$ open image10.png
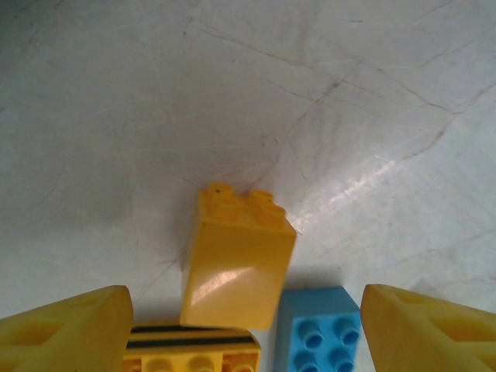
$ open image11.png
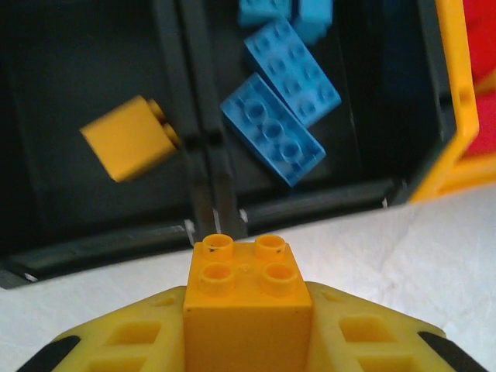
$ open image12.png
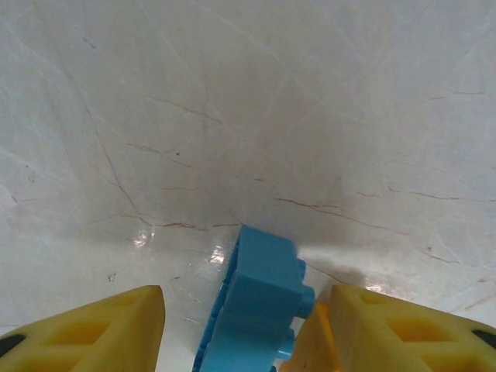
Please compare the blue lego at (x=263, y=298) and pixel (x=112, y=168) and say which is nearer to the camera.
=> the blue lego at (x=263, y=298)
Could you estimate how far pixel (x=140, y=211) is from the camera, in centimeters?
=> 10.9 cm
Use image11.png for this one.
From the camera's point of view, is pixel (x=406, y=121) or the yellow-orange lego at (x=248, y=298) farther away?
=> pixel (x=406, y=121)
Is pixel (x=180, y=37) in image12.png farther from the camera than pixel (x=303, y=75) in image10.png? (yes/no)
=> no
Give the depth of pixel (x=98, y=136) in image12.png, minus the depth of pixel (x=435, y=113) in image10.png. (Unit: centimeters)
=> -2.5 cm
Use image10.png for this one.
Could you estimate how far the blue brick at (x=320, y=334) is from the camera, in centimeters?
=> 12.1 cm
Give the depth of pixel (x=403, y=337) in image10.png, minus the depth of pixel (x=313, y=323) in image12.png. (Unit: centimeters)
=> -4.1 cm
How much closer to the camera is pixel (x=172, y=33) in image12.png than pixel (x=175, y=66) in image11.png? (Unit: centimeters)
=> 3.5 cm
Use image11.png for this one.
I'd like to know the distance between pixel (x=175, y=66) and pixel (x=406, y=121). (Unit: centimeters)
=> 12.7 cm
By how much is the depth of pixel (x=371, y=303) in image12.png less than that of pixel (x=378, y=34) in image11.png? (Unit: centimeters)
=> 10.1 cm
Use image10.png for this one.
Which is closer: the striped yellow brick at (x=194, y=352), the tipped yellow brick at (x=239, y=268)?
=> the tipped yellow brick
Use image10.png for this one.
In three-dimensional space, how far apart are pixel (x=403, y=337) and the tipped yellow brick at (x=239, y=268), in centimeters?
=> 4.8 cm
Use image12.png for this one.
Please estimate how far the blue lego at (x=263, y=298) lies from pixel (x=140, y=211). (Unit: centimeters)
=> 5.4 cm
